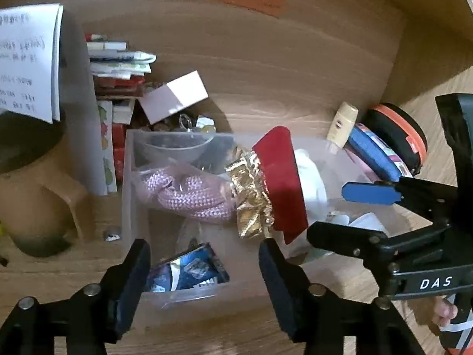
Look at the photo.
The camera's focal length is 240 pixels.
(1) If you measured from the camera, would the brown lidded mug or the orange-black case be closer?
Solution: brown lidded mug
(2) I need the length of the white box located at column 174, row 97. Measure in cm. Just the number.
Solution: 7.0
